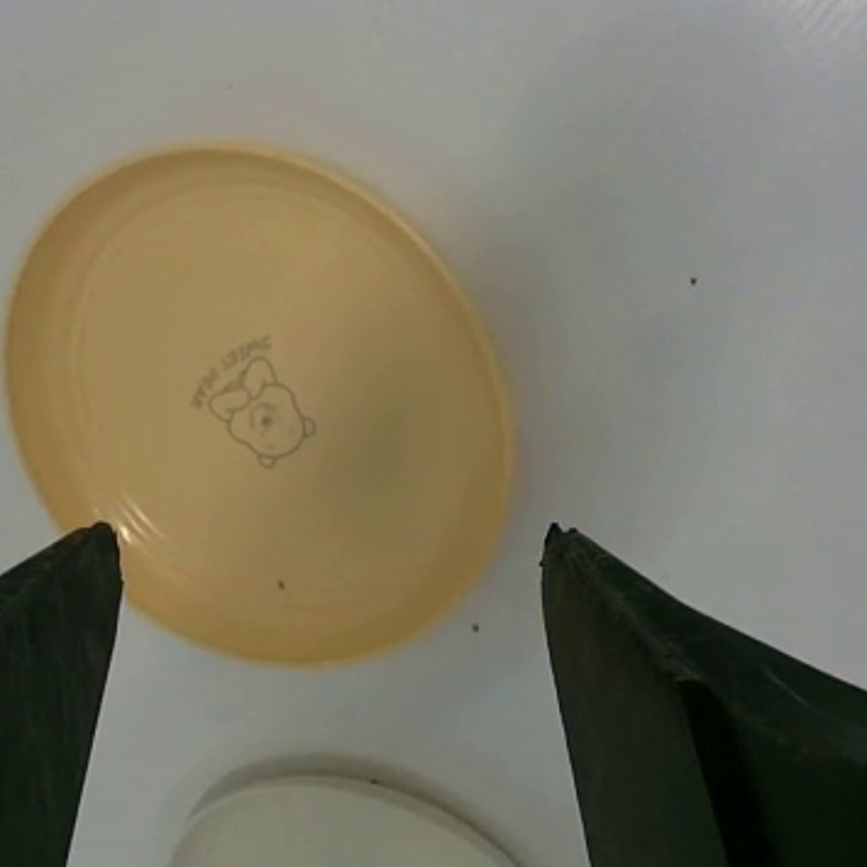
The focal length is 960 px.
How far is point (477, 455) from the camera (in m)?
0.336
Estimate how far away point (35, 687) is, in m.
0.112
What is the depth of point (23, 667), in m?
0.108
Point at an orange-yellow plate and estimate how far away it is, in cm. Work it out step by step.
Position in the image: (250, 370)
Edges: (66, 204), (452, 602)
Apparent size = √((452 - 66)² + (602 - 204)²) = 554 px
True size ≈ 19.7 cm
Depth = focal length · true size / apparent size = 960 · 19.7 / 554 = 34.1 cm
